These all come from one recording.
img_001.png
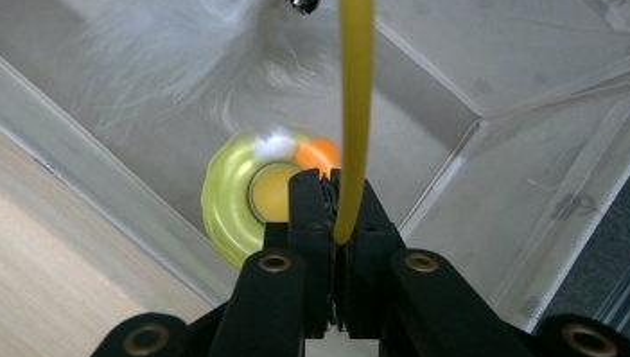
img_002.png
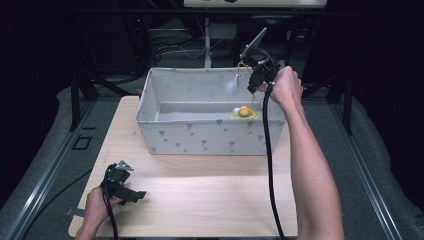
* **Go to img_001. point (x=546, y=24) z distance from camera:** 0.279 metres
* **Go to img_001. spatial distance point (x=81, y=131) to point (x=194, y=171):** 0.109 metres
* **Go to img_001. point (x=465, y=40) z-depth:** 0.342 metres
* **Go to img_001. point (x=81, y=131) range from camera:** 0.344 metres
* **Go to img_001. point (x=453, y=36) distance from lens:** 0.349 metres
